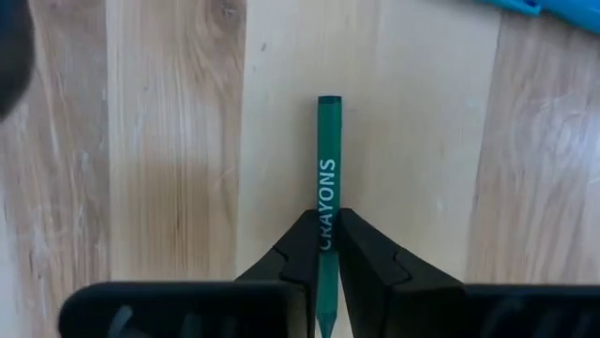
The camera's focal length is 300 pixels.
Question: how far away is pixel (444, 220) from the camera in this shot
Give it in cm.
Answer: Roughly 10.8 cm.

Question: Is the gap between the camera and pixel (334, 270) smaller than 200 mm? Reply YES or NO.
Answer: YES.

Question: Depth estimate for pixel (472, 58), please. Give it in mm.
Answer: Roughly 99 mm.

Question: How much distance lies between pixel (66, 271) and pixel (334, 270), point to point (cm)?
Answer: Roughly 9.2 cm.

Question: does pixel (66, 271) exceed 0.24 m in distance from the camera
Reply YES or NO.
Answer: NO.

